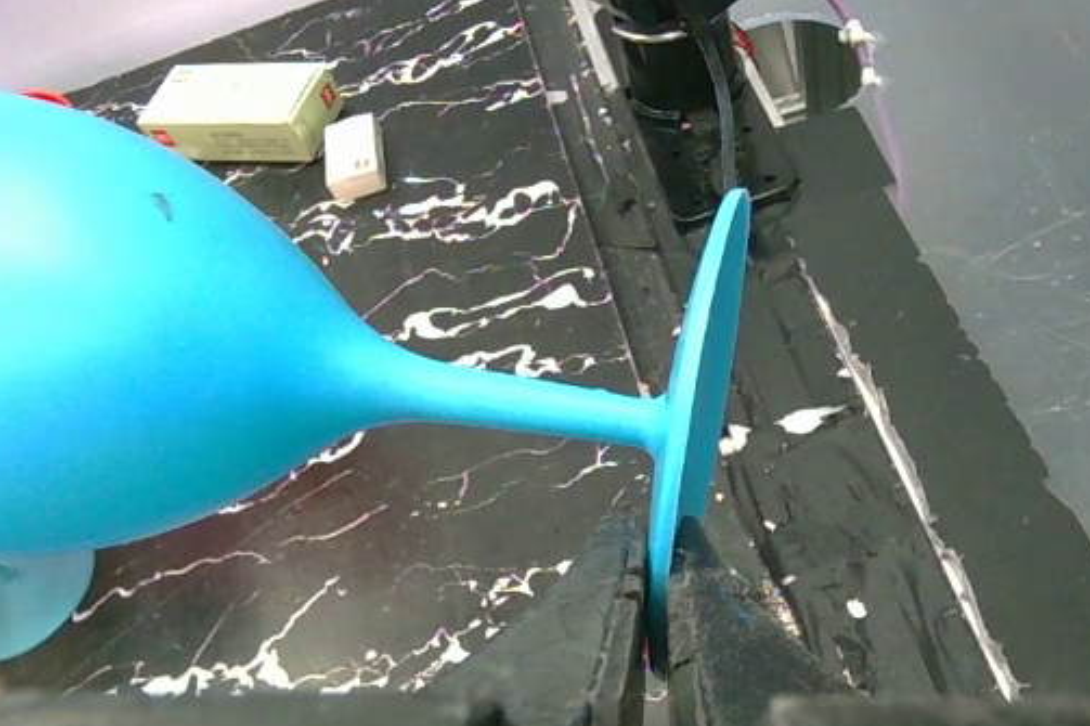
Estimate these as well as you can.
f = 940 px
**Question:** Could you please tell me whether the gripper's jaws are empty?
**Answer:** No, the jaws are holding the edge of a blue object.

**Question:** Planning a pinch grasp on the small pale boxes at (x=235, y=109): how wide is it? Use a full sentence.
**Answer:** The width of the small pale boxes at (x=235, y=109) is 0.062 metres.

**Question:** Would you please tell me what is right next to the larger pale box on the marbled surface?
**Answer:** A smaller whitish box

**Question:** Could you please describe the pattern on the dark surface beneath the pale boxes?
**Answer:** White marble-like veins on black

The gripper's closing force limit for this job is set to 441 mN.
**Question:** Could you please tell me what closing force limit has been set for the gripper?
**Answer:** The closing force limit is set to 441 mN.

